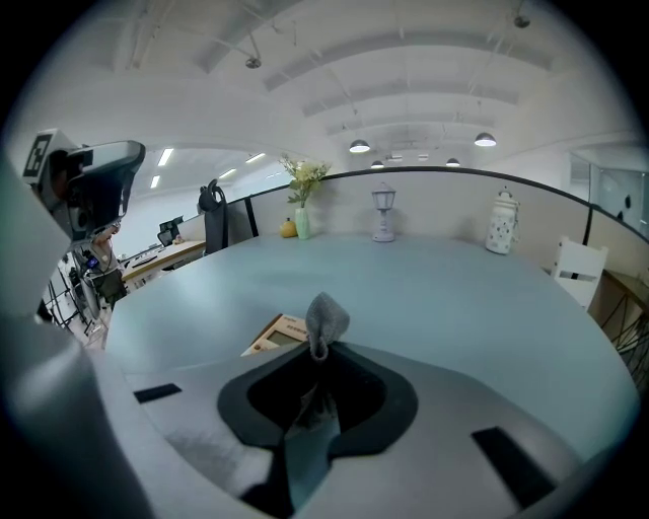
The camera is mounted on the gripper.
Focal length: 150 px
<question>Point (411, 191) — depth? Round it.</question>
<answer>Estimated at 48 cm.</answer>
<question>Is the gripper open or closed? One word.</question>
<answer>Closed</answer>
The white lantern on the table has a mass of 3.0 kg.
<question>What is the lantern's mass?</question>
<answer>The lantern's mass is 3.0 kg.</answer>
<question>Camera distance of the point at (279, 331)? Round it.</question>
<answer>About 16 cm.</answer>
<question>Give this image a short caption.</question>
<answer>Gripper holding a grey cloth</answer>
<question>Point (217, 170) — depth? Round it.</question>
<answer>About 450 cm from the camera.</answer>
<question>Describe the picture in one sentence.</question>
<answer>A gripper holds a grey cloth over a large pale blue-green table, with a vase of flowers, a lantern and a white container near a partition in a bright white room.</answer>
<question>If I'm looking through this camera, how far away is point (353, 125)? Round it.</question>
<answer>Point (353, 125) sits about 372 cm away.</answer>
